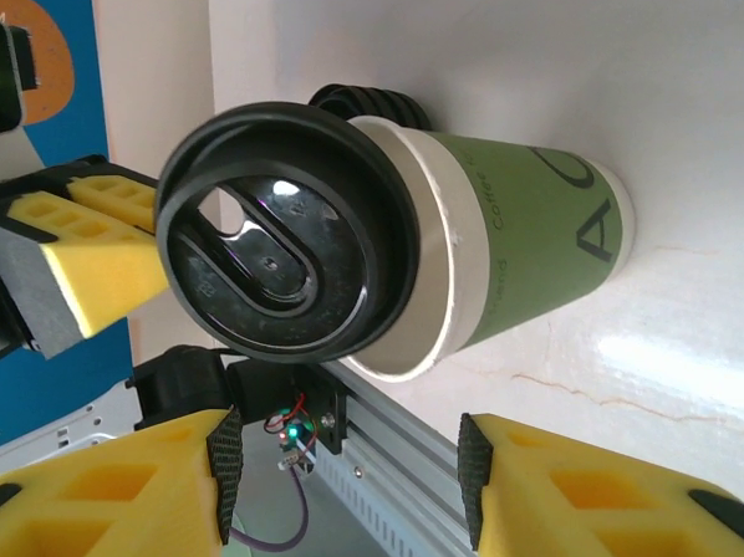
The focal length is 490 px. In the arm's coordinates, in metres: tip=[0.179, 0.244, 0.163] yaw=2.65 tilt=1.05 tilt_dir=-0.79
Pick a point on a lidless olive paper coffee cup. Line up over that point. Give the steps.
Lidless olive paper coffee cup: pixel (526, 225)
Where the gripper would land: (724, 310)
Gap right in the image ≈ -0.027 m
Gap up in the image ≈ 0.031 m
Image right, in the arm's axes = (cos(yaw), sin(yaw)) = (cos(2.65), sin(2.65)) = (-0.882, 0.472)
Image up, in the arm's axes = (-sin(yaw), cos(yaw)) = (-0.472, -0.882)
Move = gap right * image right + gap up * image up = -0.027 * (-0.882, 0.472) + 0.031 * (-0.472, -0.882) = (0.009, -0.040) m
New position = tip + move = (0.179, 0.244) + (0.009, -0.040) = (0.188, 0.204) m
Length of the move = sqrt(0.009^2 + (-0.040)^2) = 0.041 m
Lined up before the move (within 0.02 m)? 0.041 >= 0.02, so no
